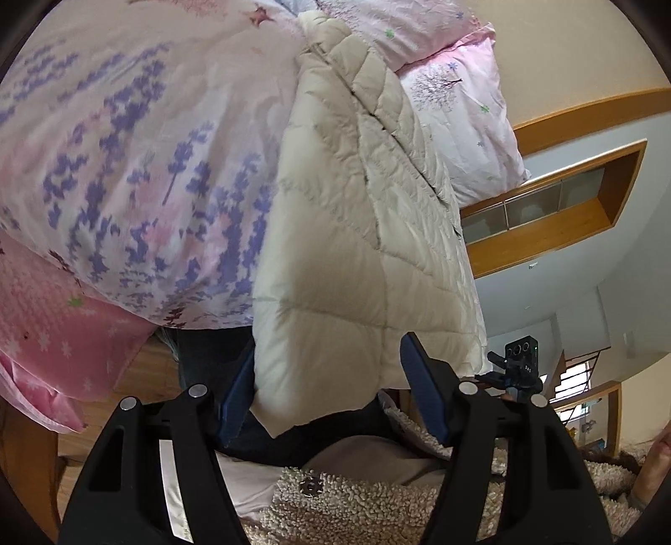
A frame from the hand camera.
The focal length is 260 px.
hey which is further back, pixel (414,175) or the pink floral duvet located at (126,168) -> pixel (414,175)
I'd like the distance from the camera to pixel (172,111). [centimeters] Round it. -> 8 cm
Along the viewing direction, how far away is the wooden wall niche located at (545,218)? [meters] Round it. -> 1.51 m
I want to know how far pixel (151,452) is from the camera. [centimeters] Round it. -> 5 cm
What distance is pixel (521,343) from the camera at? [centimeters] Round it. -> 43 cm
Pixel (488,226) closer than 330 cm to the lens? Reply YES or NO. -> YES
